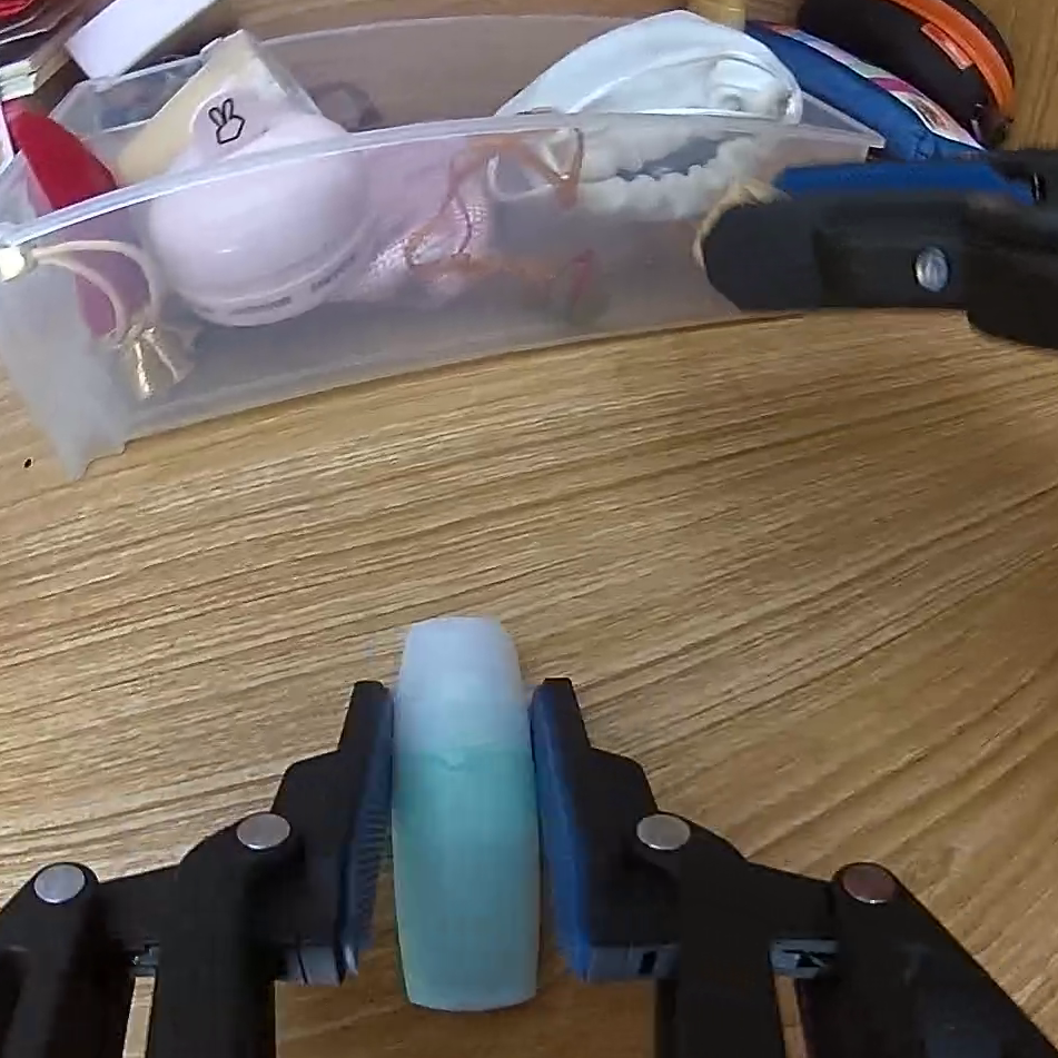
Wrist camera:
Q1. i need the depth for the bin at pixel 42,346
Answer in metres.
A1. 0.13 m.

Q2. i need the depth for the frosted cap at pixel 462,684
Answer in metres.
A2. 0.11 m.

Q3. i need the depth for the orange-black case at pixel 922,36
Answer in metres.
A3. 0.23 m.

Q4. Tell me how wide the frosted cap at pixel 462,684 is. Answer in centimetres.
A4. 2 cm.

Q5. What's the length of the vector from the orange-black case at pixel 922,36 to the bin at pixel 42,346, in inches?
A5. 17 in.

